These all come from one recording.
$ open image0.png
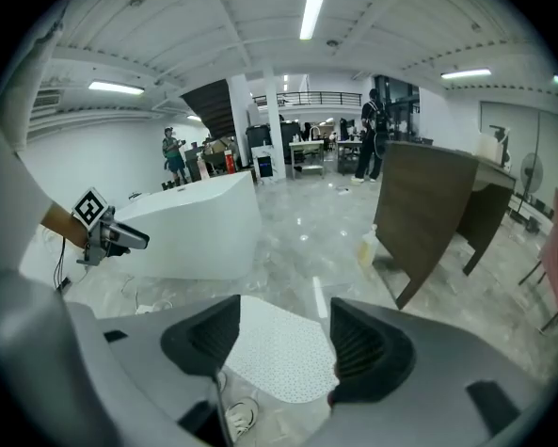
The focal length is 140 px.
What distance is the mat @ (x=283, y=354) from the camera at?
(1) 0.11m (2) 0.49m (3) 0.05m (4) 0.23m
(2) 0.49m
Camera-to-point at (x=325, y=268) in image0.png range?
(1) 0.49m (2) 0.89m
(2) 0.89m
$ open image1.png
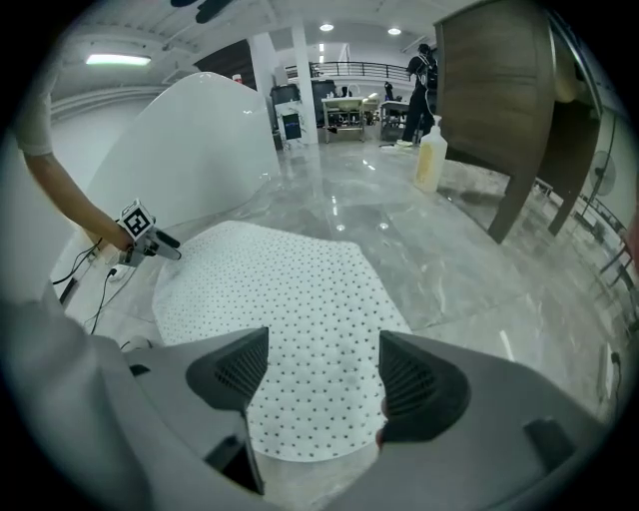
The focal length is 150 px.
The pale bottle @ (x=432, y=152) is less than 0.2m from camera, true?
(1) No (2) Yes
(1) No
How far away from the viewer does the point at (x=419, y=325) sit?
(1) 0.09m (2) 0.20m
(2) 0.20m
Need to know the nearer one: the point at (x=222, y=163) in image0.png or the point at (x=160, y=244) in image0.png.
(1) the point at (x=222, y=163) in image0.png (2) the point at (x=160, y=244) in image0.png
(2) the point at (x=160, y=244) in image0.png
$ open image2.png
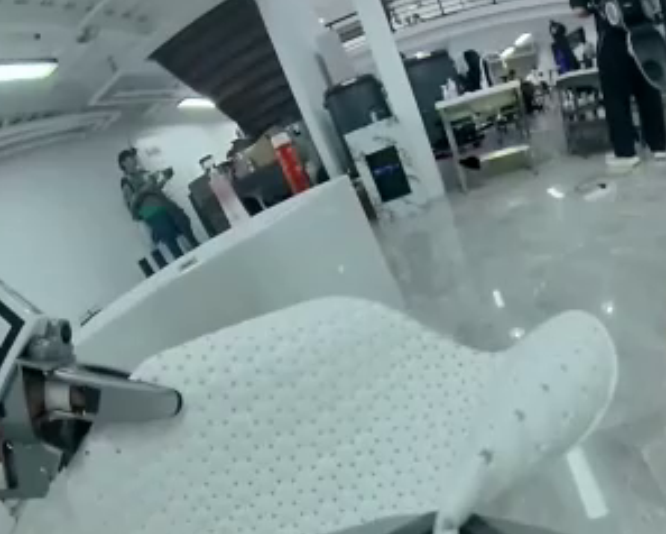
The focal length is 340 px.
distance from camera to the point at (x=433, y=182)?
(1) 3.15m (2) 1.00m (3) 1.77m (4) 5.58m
(1) 3.15m
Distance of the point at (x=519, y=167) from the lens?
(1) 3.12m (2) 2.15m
(1) 3.12m
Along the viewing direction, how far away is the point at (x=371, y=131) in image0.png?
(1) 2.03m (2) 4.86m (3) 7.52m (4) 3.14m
(1) 2.03m
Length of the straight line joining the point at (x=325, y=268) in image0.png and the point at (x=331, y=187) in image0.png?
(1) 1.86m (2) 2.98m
(1) 1.86m
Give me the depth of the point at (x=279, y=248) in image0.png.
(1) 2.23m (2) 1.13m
(2) 1.13m
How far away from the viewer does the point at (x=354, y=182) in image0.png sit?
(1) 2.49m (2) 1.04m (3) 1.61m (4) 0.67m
(1) 2.49m
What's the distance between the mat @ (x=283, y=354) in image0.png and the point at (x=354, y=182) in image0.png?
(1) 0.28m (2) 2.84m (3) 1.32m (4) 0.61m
(2) 2.84m
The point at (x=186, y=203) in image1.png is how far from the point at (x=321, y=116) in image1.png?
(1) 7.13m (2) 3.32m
(2) 3.32m
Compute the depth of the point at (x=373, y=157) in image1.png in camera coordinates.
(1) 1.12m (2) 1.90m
(1) 1.12m
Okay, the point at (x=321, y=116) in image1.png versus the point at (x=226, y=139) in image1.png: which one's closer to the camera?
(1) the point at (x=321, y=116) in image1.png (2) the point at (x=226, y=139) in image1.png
(2) the point at (x=226, y=139) in image1.png
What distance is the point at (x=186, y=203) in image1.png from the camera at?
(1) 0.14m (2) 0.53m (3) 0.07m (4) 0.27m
(2) 0.53m
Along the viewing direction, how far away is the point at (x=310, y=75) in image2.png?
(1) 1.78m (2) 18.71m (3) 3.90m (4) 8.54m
(3) 3.90m
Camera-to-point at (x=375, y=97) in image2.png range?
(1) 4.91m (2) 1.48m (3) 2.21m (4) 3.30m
(4) 3.30m
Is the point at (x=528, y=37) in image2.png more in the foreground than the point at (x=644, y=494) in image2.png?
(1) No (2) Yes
(1) No
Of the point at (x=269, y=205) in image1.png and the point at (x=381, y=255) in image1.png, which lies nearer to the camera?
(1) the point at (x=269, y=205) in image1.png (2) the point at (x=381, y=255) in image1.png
(2) the point at (x=381, y=255) in image1.png
